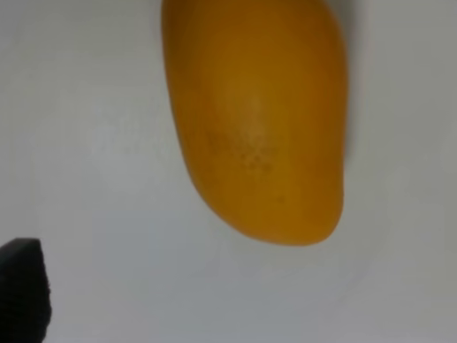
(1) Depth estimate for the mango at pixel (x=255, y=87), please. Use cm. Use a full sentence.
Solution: From the viewpoint of this photo, the mango at pixel (x=255, y=87) is 16.6 centimetres away.
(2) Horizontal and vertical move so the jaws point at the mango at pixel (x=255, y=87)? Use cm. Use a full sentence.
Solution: The sideways and vertical offset from the gripper's axis to the mango at pixel (x=255, y=87) is 0.6 centimetres to the left and 2.7 centimetres up.
